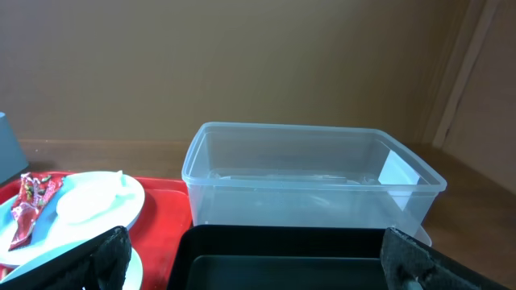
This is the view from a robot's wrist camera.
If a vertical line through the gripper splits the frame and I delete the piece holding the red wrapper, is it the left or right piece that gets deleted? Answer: left
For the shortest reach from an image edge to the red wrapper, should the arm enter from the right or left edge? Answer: left
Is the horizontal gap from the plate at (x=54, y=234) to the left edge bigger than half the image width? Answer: no
